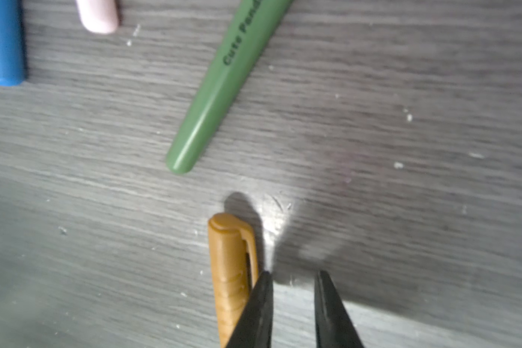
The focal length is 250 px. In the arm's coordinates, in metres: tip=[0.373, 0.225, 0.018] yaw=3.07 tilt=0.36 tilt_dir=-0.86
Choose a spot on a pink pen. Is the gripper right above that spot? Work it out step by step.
Pink pen: pixel (97, 11)
Where the gripper would land: (301, 277)
Gap right in the image ≈ -0.067 m
Gap up in the image ≈ 0.090 m
Image right, in the arm's axes = (cos(yaw), sin(yaw)) = (cos(3.07), sin(3.07)) = (-0.997, 0.072)
Image up, in the arm's axes = (-sin(yaw), cos(yaw)) = (-0.072, -0.997)
Move = gap right × image right + gap up × image up = -0.067 × (-0.997, 0.072) + 0.090 × (-0.072, -0.997) = (0.060, -0.095) m
Goal = tip + move = (0.373, 0.225) + (0.060, -0.095) = (0.433, 0.130) m
Distance to move = √(0.060² + (-0.095)²) = 0.112 m
Lined up (within 0.02 m)? 0.112 ≥ 0.02, so no
